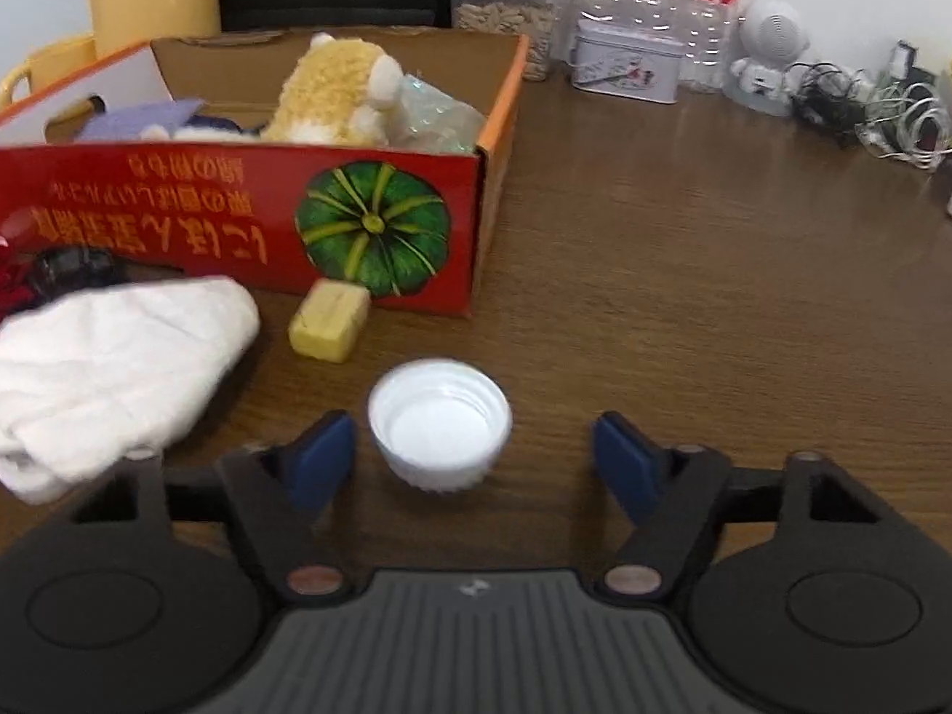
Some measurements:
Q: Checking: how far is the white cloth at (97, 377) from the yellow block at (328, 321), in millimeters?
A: Around 87 mm.
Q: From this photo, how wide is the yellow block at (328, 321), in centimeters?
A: It's about 2.5 cm across.
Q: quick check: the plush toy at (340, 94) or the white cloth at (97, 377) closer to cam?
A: The white cloth, by the look of it.
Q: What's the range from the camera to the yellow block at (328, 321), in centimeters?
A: About 19.4 cm.
